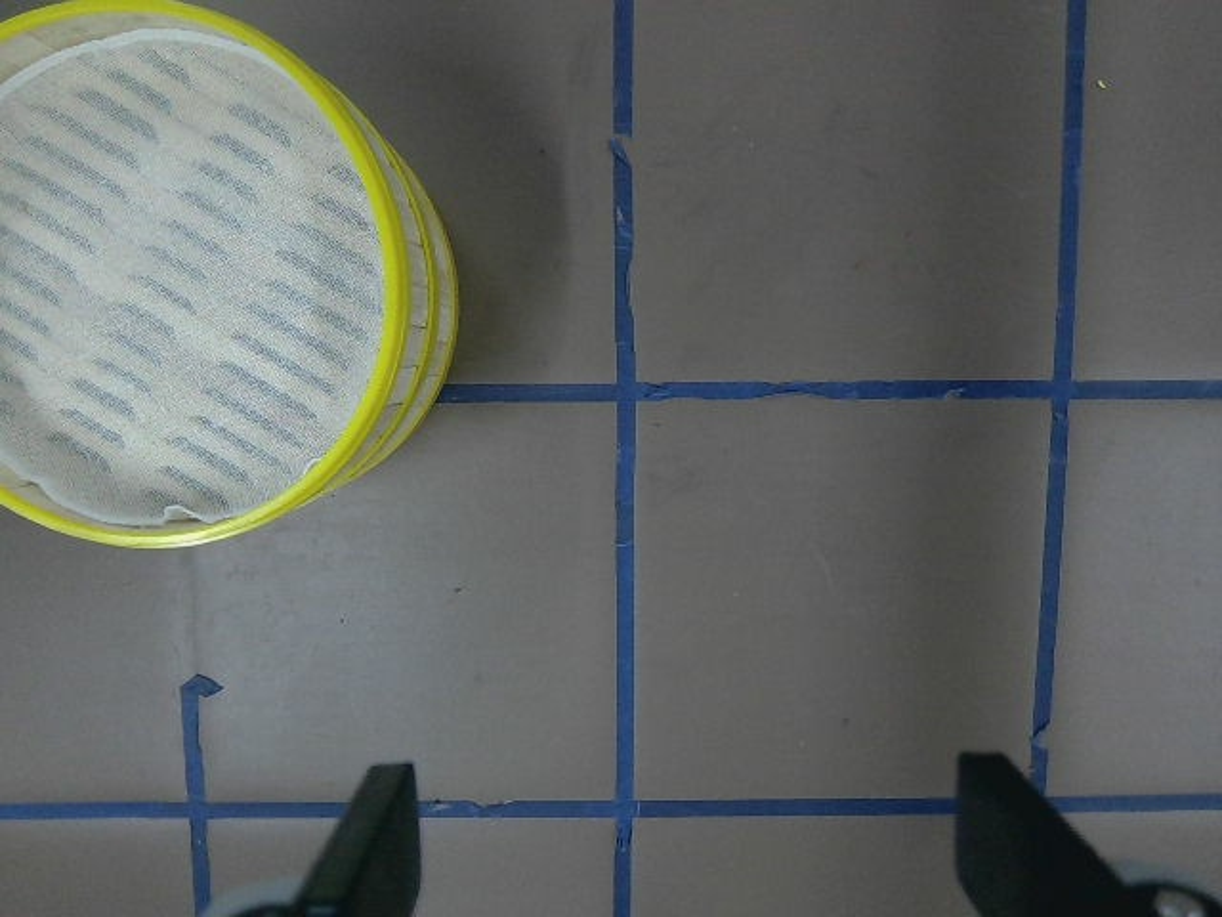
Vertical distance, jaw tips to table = 0.330 meters
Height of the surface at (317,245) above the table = 0.088 meters
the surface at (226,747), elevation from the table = 0.000 meters
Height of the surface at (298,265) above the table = 0.087 meters
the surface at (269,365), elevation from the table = 0.087 meters
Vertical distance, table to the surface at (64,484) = 0.101 meters
